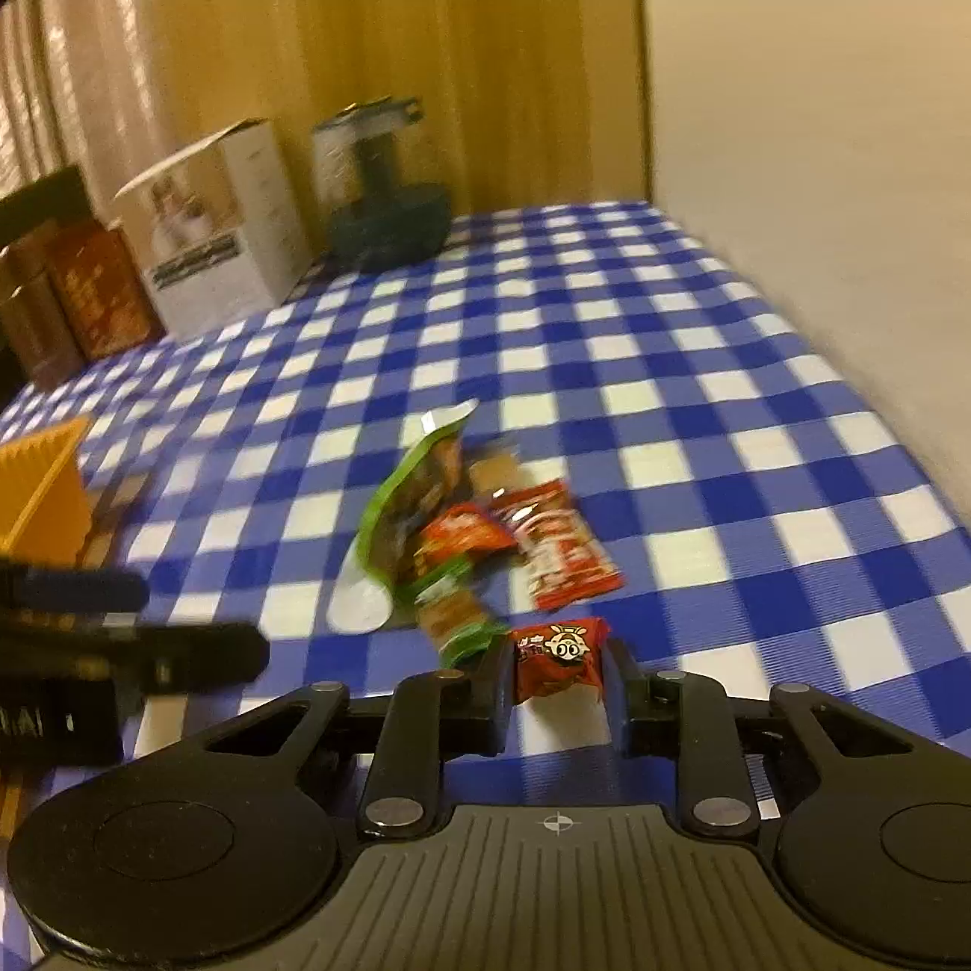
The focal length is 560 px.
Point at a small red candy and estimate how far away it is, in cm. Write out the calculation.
Pixel: (559, 658)
Edge pixels: (556, 623), (565, 690)
Apparent size = √((565 − 556)² + (690 − 623)²) = 68 px
Real size ≈ 1.8 cm
Depth = focal length × real size / apparent size = 560 × 1.8 / 68 = 14.8 cm
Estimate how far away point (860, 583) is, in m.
0.191
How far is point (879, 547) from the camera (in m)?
0.201
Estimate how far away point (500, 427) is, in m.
0.281
